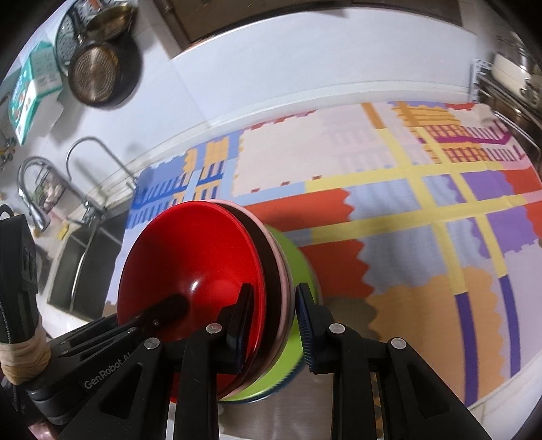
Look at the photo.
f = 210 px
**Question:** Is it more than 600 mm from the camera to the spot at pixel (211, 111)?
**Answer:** no

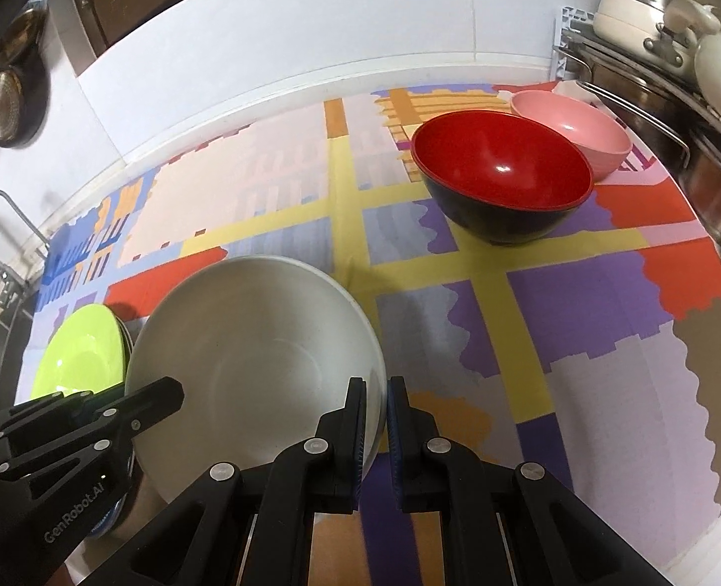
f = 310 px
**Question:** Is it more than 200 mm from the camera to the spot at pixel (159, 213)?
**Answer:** yes

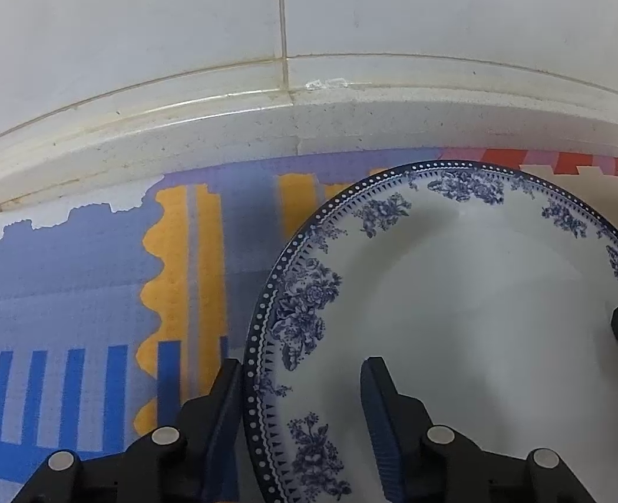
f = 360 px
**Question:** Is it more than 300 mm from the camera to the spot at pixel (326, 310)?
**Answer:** no

